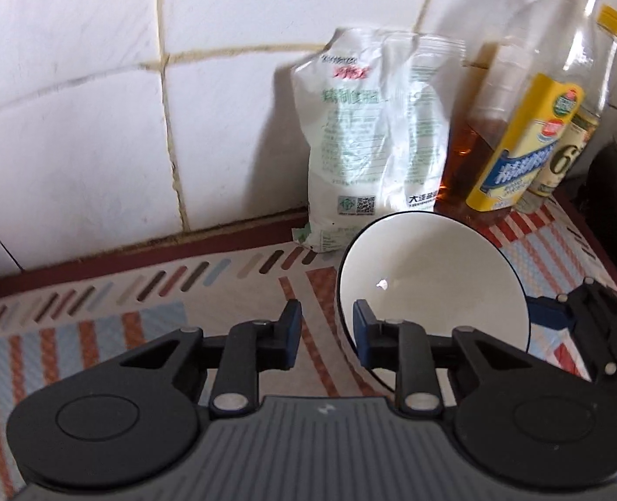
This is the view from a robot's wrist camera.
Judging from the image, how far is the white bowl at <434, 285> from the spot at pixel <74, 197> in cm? 23.3 centimetres
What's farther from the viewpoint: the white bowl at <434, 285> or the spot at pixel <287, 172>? The spot at pixel <287, 172>
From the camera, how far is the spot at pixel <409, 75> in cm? 17.4 centimetres
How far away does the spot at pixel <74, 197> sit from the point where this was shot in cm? 16.5 centimetres
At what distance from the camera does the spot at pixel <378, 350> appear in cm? 9.9 centimetres
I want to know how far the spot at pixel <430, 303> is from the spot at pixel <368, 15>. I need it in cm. 17.3 centimetres
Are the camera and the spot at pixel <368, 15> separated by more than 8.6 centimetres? Yes
